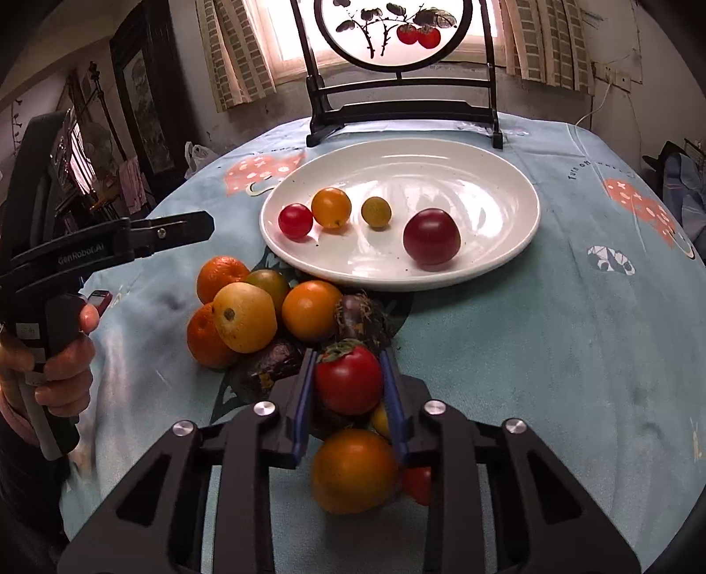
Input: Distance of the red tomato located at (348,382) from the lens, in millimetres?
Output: 101 mm
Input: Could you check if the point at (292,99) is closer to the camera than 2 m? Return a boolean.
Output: true
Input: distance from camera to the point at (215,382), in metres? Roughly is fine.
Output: 0.16 m
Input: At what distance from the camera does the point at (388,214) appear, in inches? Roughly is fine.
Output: 9 in
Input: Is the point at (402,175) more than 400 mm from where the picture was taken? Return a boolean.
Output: false
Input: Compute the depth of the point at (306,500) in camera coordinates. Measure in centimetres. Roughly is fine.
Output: 10 cm
